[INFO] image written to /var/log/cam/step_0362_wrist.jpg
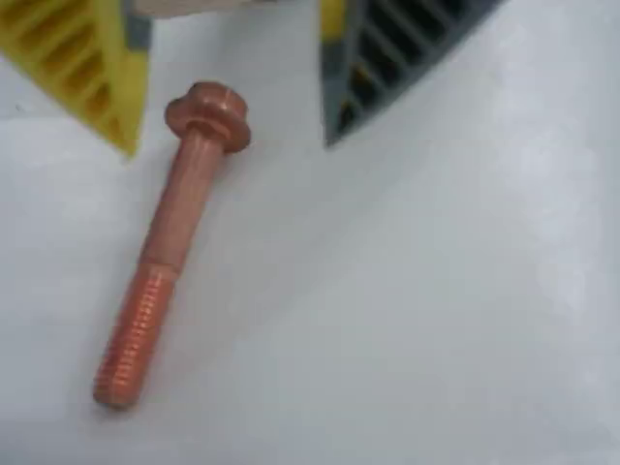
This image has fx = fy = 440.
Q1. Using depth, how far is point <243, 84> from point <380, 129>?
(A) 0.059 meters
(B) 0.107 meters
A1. A

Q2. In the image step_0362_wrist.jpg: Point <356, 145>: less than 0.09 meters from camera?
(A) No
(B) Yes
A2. A

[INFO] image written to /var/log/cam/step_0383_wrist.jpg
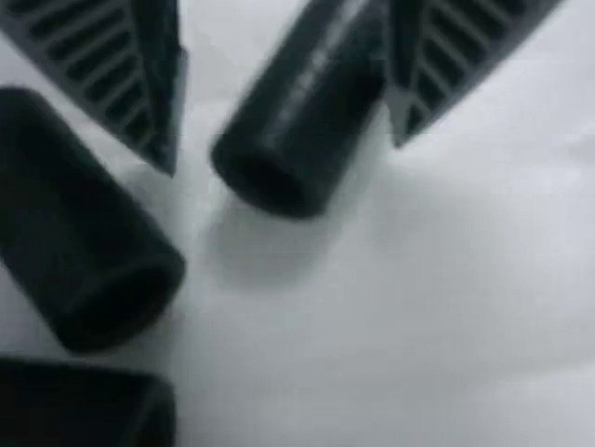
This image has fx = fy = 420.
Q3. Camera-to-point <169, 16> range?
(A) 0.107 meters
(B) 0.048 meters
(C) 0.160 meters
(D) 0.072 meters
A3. D

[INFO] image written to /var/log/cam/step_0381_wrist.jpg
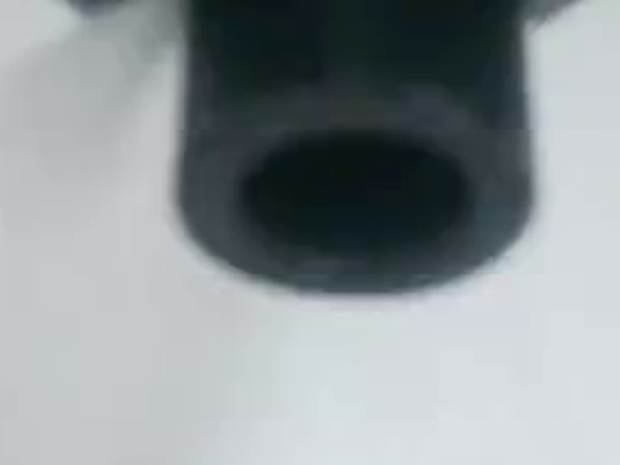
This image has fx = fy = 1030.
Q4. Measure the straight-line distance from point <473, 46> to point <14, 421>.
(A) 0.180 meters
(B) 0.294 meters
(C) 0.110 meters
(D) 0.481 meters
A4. A

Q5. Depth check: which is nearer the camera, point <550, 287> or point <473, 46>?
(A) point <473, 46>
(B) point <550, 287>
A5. A

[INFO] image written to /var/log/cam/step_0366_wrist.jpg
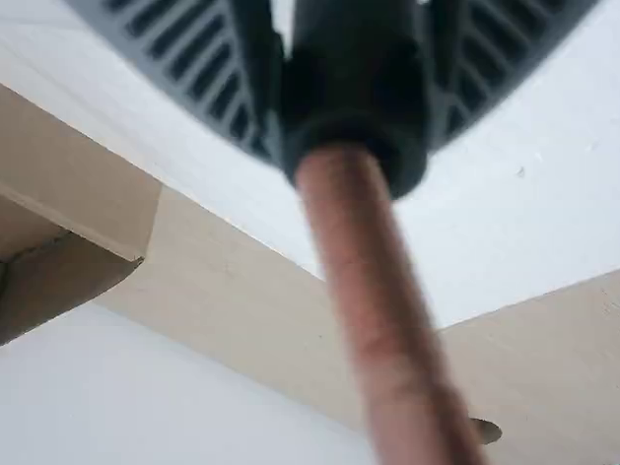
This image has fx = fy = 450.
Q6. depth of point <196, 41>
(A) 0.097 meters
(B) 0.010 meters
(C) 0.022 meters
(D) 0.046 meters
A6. A

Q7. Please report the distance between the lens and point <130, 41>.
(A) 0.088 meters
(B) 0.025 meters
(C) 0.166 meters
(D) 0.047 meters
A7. A

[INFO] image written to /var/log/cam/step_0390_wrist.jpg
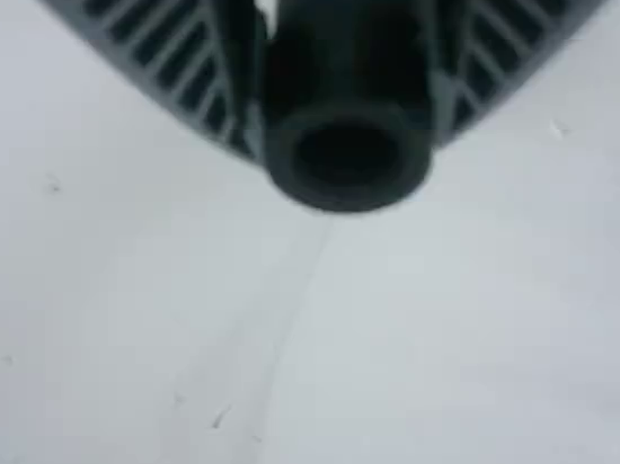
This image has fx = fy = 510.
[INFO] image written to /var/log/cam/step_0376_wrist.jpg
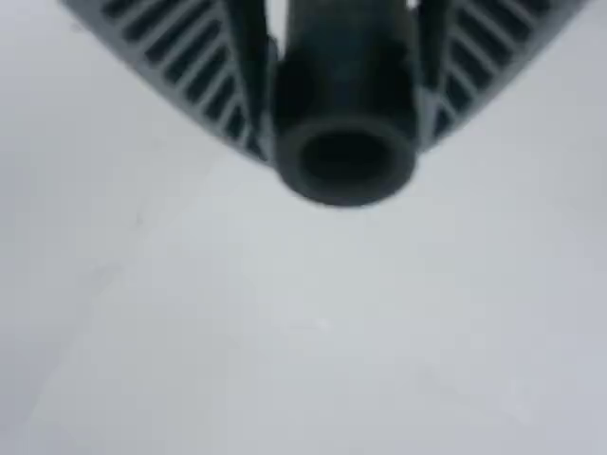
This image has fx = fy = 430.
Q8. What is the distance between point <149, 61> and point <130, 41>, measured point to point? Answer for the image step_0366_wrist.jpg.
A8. 0.006 meters

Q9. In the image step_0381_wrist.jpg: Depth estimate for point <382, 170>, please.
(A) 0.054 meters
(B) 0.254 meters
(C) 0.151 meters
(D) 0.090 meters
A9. D

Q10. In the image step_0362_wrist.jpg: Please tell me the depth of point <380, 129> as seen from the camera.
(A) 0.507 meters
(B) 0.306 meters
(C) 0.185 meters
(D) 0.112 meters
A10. C

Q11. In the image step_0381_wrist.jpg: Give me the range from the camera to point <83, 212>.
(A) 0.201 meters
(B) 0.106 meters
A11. A

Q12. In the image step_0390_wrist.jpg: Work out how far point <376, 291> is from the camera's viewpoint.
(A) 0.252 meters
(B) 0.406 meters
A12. A

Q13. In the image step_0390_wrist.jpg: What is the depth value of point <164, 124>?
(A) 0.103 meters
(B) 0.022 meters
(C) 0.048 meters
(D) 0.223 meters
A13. D

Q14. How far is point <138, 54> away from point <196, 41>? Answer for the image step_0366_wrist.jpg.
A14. 0.013 meters

